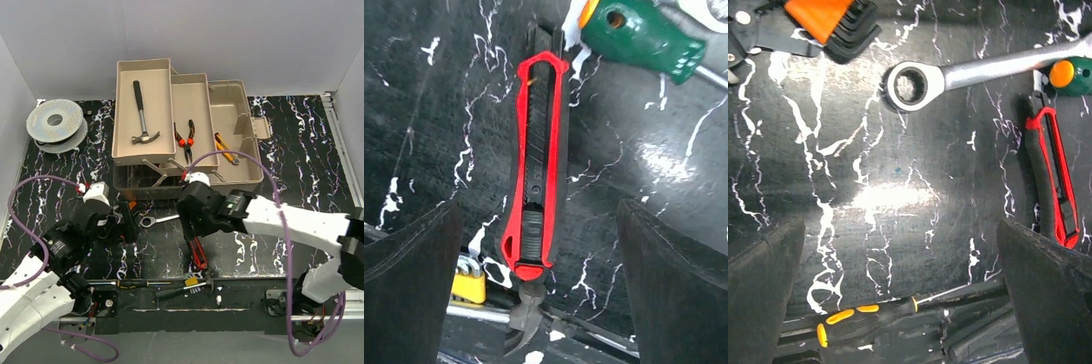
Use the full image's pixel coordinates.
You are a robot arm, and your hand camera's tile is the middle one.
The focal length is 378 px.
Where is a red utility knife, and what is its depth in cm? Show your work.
Position in the image: (538, 169)
Edges: (513, 153), (566, 158)
Span in the image = √((566 - 513)² + (158 - 153)²) = 53 px
True span ≈ 3.1 cm
Depth = focal length · true span / span in the image = 378 · 3.1 / 53 = 22.1 cm
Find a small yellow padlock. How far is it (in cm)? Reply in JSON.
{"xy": [468, 280], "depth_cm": 26.0}
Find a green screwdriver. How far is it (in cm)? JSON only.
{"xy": [644, 34], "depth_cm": 16.9}
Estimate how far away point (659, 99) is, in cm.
20.9
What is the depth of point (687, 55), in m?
0.176
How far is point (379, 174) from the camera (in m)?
0.247
